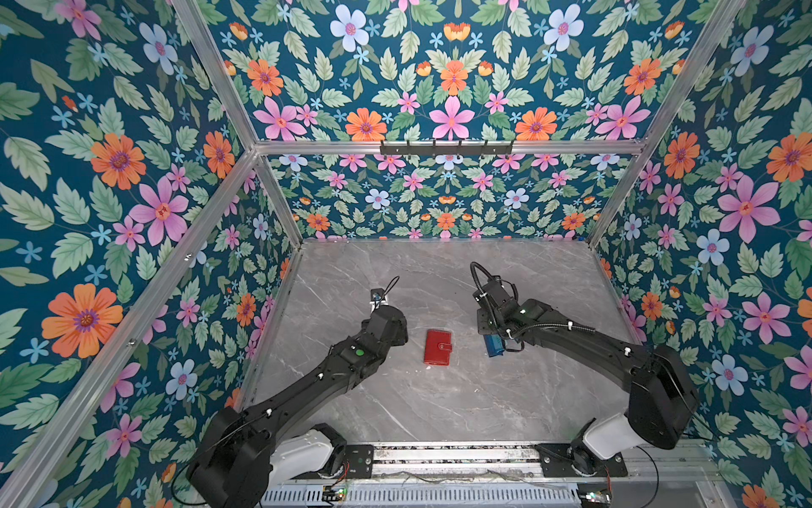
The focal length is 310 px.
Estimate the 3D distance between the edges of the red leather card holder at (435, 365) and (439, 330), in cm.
10.6
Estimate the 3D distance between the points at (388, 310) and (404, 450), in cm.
39.1
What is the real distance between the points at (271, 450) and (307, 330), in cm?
56.8
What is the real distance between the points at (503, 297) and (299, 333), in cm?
67.3
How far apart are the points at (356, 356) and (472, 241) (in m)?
0.777
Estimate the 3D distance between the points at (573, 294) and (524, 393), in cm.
40.3
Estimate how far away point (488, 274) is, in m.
0.759
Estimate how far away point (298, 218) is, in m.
1.195
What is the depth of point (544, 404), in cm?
84.8
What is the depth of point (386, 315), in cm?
63.7
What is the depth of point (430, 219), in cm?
119.4
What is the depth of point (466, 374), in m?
0.902
